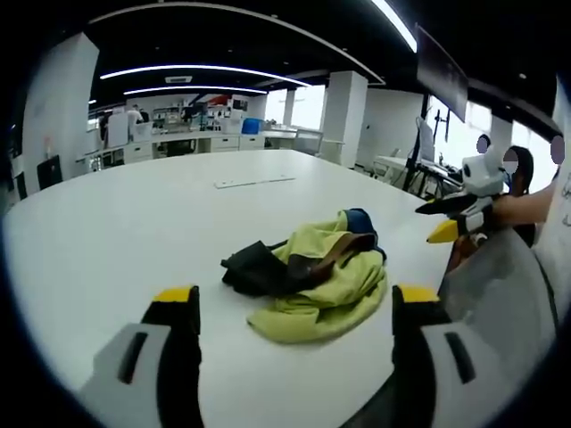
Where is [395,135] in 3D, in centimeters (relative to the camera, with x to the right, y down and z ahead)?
(273.0, -195.0, 424.7)

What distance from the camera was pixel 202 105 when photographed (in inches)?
190.50

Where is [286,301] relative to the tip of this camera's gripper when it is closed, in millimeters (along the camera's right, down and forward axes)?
(-6, 58, 75)

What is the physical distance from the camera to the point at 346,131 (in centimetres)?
411.0

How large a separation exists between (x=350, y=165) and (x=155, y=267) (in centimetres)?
486.5

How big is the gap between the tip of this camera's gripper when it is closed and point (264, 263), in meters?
0.10

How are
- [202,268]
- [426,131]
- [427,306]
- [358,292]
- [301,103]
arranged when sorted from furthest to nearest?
[301,103] → [426,131] → [202,268] → [358,292] → [427,306]

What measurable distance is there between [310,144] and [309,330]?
290.5 centimetres

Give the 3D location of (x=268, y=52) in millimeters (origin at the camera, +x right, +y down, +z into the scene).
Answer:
(-623, -3789, 3350)

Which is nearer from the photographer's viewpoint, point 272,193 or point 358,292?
point 358,292

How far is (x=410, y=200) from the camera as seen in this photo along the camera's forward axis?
67.2 centimetres

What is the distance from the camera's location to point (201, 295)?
20.3 centimetres

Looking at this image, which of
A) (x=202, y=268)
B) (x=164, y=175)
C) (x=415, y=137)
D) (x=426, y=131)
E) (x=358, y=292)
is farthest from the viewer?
(x=415, y=137)

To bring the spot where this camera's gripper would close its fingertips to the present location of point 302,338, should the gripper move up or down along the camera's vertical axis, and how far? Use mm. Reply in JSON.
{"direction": "down", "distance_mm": 88}

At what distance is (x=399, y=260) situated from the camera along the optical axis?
0.31 m

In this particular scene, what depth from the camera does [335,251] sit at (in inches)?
10.07

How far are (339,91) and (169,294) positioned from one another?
16.422 ft

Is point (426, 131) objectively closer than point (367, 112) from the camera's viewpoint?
Yes

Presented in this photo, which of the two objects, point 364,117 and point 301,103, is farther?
point 301,103

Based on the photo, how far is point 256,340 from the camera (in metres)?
0.16

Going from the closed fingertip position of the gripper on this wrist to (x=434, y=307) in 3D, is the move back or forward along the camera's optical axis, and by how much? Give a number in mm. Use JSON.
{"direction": "back", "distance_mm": 57}

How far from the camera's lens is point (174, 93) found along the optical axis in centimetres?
476.2

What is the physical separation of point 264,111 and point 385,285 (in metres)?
7.40

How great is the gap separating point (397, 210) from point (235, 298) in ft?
1.75

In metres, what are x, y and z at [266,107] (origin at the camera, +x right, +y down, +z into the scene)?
(-1.058, -3.891, 6.443)

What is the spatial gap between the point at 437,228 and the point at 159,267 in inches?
16.32

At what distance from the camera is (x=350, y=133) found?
4.19 metres
